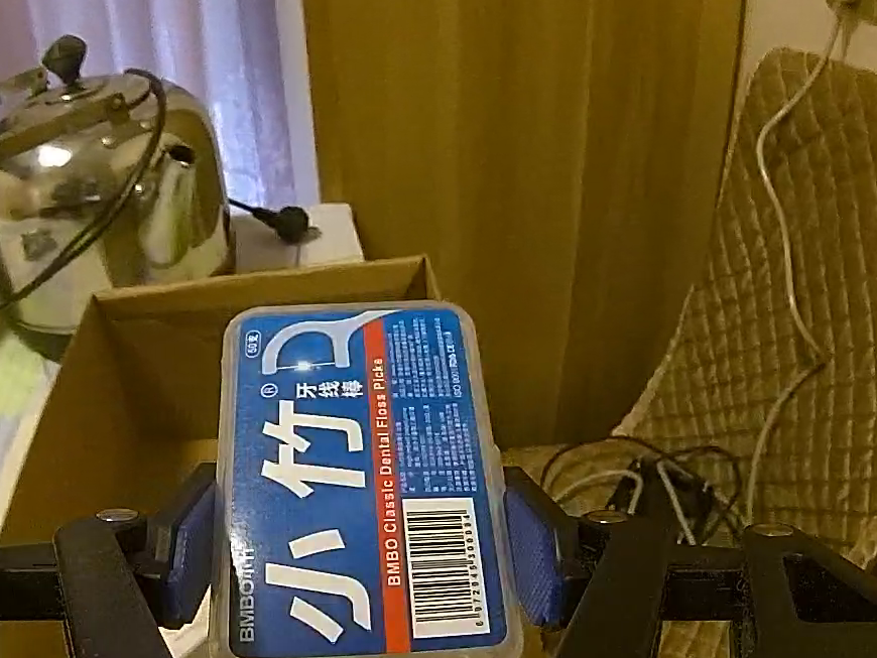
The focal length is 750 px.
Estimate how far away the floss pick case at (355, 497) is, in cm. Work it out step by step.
Physical span ≈ 4.7 cm
Edges: (221, 501), (503, 493)
Span in the image = sqrt((503 - 221)^2 + (501 - 493)^2) = 282 px
Depth = focal length * physical span / span in the image = 750 * 4.7 / 282 = 12.5 cm
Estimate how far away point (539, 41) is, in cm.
74.7
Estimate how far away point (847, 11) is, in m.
0.579
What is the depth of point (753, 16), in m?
0.738
